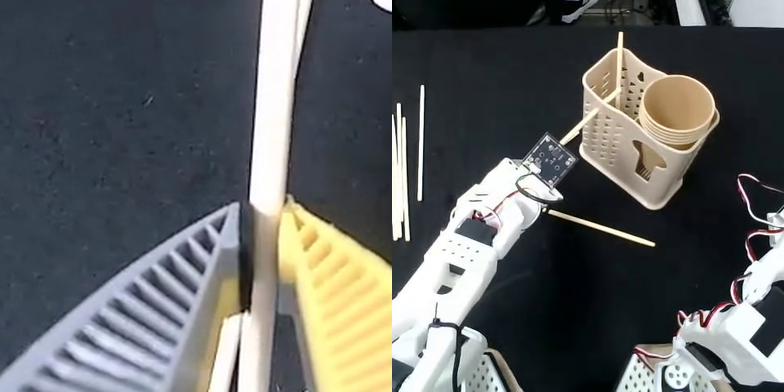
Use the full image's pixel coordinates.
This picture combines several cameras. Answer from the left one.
- How far is the spot at (358,276) to the spot at (363,135) (cm)? Use a full sentence.
- A straight line from the spot at (358,276) to the spot at (363,135) would be 9.9 centimeters long.
- What is the true 3D distance from the spot at (0,311) to the spot at (23,80) (cm)? Use a full sentence.
- The distance separating the spot at (0,311) and the spot at (23,80) is roughly 8.5 centimeters.
- Let me know the depth of the spot at (242,157). (Unit: cm) Use a full sentence.
- The image puts the spot at (242,157) at a depth of 21.8 centimeters.
- How far away does the spot at (363,135) sit from the point where this was shot (cm)? Use a full sentence.
- Measured from the camera, the spot at (363,135) is 20.1 centimeters away.
- Give me the range from the camera to the spot at (358,276). (Unit: cm) Use a full sentence.
- From the viewpoint of this photo, the spot at (358,276) is 11.0 centimeters away.
